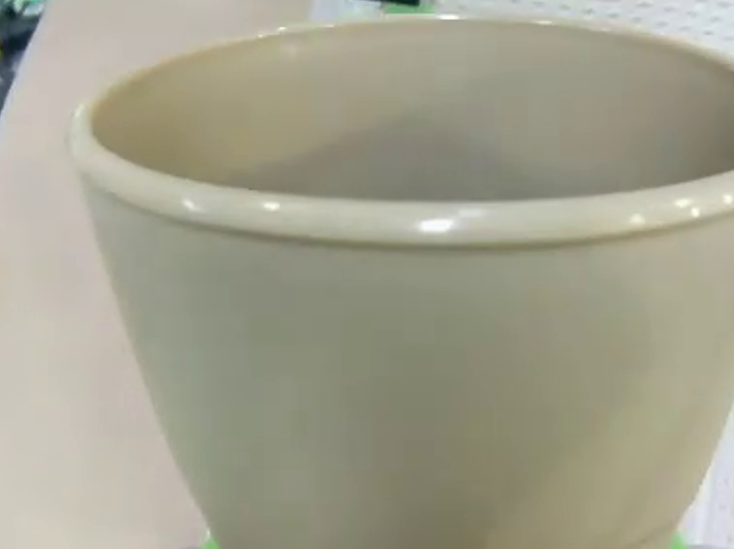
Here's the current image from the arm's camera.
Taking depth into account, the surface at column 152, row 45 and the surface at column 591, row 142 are 339 millimetres apart.
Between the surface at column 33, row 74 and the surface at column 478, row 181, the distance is 367 millimetres.
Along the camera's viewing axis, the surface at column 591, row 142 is 111 millimetres out.
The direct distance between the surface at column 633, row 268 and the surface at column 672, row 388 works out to 16 millimetres.
